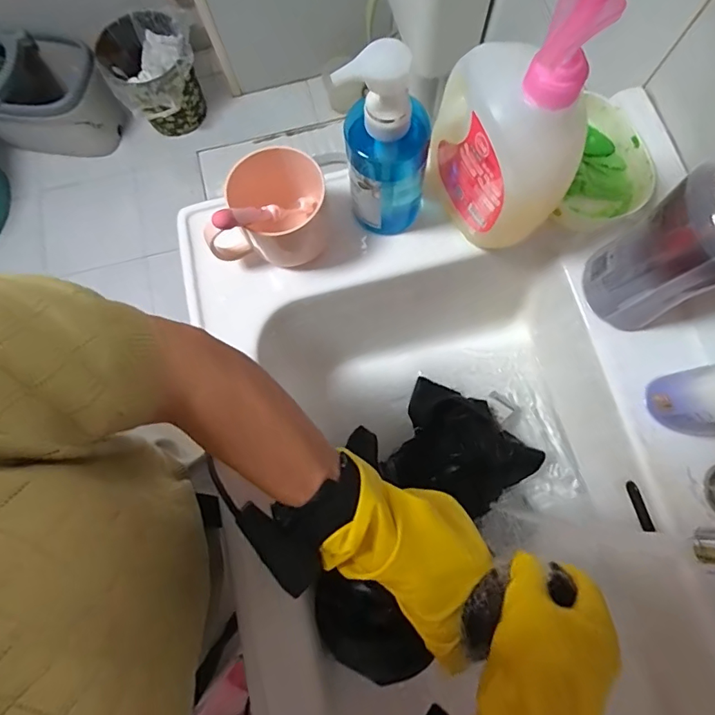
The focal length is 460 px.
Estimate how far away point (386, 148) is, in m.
0.368
